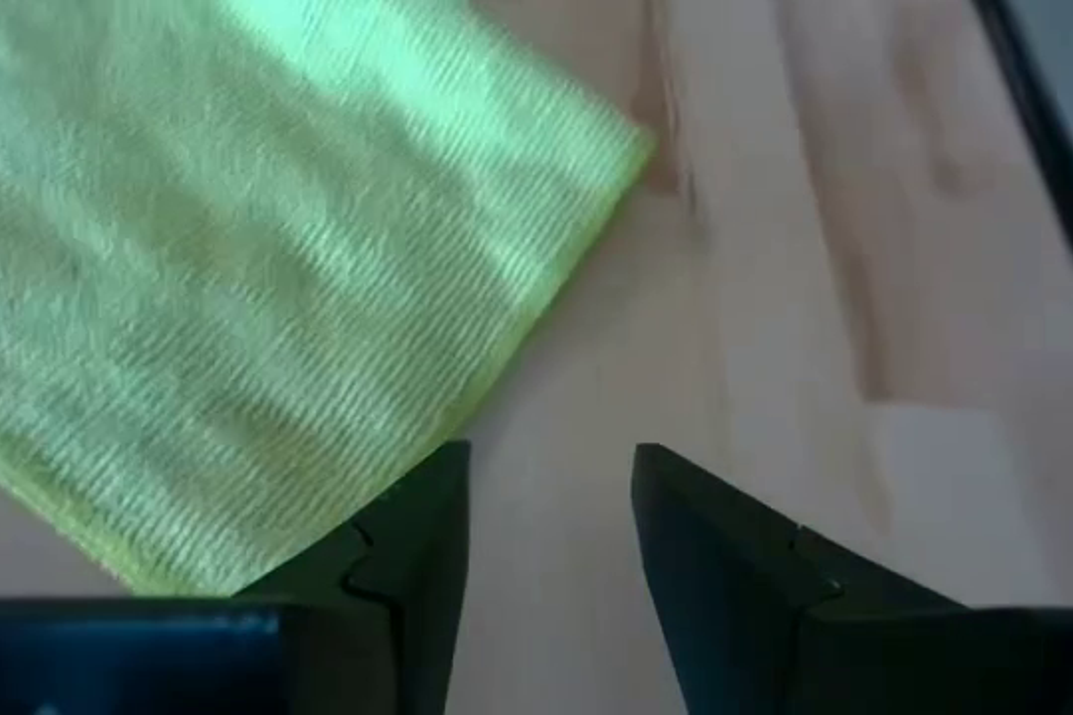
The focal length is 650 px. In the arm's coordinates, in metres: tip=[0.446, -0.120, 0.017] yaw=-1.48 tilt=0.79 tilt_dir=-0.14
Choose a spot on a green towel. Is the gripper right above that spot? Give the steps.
Green towel: at (237, 209)
Spot straight below the gripper: (522, 510)
Error right in the image ≈ -0.066 m
Error up in the image ≈ 0.064 m
Image right, in the arm's axes = (cos(yaw), sin(yaw)) = (cos(-1.48), sin(-1.48)) = (0.091, -0.996)
Image up, in the arm's axes = (-sin(yaw), cos(yaw)) = (0.996, 0.091)
Move = error right × image right + error up × image up = -0.066 × (0.091, -0.996) + 0.064 × (0.996, 0.091) = (0.058, 0.072) m
New position = tip + move = (0.446, -0.120) + (0.058, 0.072) = (0.504, -0.048) m
Distance to move = √(0.058² + 0.072²) = 0.092 m
Lined up (within 0.02 m)? 0.092 ≥ 0.02, so no
